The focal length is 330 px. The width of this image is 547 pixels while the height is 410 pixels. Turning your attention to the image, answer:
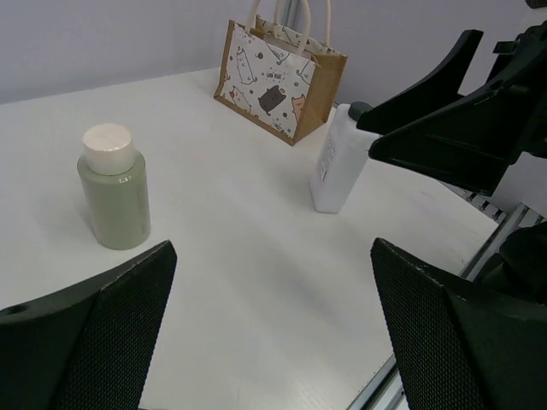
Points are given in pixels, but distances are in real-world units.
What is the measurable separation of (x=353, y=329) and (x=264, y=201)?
0.780ft

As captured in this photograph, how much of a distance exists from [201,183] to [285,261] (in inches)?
7.59

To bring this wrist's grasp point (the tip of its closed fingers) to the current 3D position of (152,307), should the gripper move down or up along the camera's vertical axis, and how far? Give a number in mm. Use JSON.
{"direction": "down", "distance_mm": 19}

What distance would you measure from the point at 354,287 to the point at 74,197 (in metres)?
0.42

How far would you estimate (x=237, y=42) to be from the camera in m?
0.63

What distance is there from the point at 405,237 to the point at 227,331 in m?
0.34

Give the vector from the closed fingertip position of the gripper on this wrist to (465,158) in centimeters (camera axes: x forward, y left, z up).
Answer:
(6.7, -12.5, 5.0)

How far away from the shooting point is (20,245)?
0.41 meters

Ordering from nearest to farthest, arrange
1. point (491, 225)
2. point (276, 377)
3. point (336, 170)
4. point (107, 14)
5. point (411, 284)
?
point (411, 284) < point (276, 377) < point (336, 170) < point (107, 14) < point (491, 225)

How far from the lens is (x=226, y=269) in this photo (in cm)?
44.5

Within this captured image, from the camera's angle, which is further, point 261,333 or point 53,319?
point 261,333

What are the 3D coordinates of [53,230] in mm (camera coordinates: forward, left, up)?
(429, 289, -29)

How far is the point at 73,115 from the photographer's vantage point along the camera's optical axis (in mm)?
593

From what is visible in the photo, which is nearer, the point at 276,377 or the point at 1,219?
the point at 276,377

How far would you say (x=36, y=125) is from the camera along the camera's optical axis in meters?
0.56

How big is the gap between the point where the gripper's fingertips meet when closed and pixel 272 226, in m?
0.36

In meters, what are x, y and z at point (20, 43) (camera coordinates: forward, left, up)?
(0.535, 0.413, 0.266)

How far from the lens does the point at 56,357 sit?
0.229 ft

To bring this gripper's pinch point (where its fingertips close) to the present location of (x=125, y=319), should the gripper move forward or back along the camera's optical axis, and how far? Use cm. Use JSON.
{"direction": "back", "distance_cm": 4.9}

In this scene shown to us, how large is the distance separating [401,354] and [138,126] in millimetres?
612

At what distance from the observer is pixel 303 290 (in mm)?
447

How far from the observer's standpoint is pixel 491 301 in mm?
77

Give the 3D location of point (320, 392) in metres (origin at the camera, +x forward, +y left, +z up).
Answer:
(0.363, -0.048, -0.202)

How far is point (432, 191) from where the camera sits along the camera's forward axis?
0.67 metres

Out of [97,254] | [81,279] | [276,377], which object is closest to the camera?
[276,377]

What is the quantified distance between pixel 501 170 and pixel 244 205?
37.4 cm

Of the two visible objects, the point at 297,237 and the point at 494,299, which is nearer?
the point at 494,299
